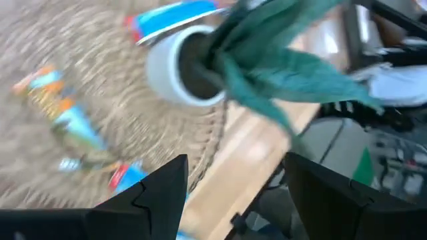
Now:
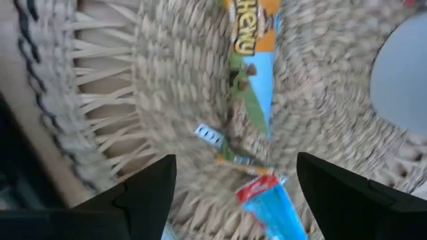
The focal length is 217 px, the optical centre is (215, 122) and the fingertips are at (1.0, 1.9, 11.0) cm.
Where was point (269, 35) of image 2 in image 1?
[66, 100]
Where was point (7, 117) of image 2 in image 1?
out of view
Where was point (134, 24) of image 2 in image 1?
out of view
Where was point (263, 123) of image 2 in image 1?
[92, 142]
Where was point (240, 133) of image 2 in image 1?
[83, 154]
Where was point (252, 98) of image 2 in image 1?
[76, 134]
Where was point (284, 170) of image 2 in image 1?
[136, 157]
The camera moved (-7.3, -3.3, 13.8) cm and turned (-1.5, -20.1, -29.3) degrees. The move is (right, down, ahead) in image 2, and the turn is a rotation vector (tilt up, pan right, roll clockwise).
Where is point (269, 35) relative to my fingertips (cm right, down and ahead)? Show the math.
Same point in image 1: (66, 100)
Lens distortion: small
With the camera's turn undone = (66, 100) rotated by (1.5, 20.1, 29.3) degrees = (182, 54)
Shift in x = 182 - 269 = -87 px
Pixels from centre = 182 - 215 = -33 px
Depth = (focal length × move right - pixels from centre × move ahead) / shift = (217 × (-7.3) - (-33) × 13.8) / (-87) = (-1584.1 - (-455.4)) / (-87) = -1128.7 / (-87) = 13.0 cm
Right of the camera = (x - centre x) × depth / focal length = (269 - 215) × 13.0 / 217 = 3.2 cm
Down from the camera = (y - centre y) × depth / focal length = (35 - 122) × 13.0 / 217 = -5.2 cm
From the fingertips = (right, down, depth) - fingertips = (3.2, -5.2, 13.0) - (1.0, 1.9, 11.0) = (2.2, -7.1, 2.0) cm
Would the fingertips close on that exact spot? no
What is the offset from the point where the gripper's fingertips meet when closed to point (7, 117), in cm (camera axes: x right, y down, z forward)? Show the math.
Same point in image 1: out of view, so can't triangulate
Depth ≈ 13.2 cm
Right of the camera ≈ -12.9 cm
Down from the camera ≈ -0.3 cm
From the fingertips = (right, down, depth) - fingertips = (-12.9, -0.3, 13.2) - (1.0, 1.9, 11.0) = (-13.9, -2.2, 2.2) cm
Would the fingertips close on that exact spot? no
